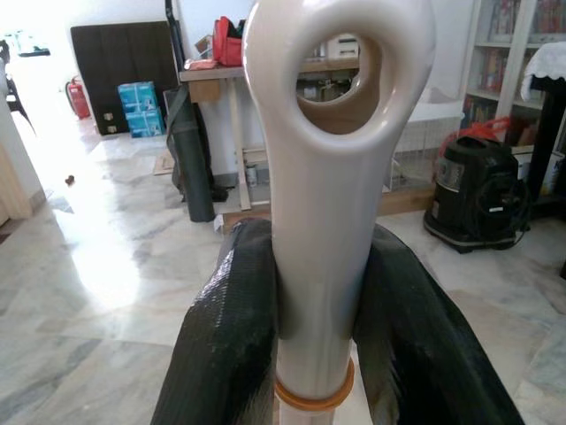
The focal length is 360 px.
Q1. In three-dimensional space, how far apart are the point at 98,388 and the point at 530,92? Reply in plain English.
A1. Roughly 177.5 centimeters.

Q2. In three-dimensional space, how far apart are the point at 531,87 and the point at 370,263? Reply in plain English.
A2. Roughly 163.8 centimeters.

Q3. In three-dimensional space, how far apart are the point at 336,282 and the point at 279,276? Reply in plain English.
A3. Roughly 1.2 centimeters.

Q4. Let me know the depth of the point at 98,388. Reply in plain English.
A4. It's roughly 97.7 centimeters from the lens.

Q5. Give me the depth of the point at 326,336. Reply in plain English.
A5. About 8.4 centimeters from the camera.

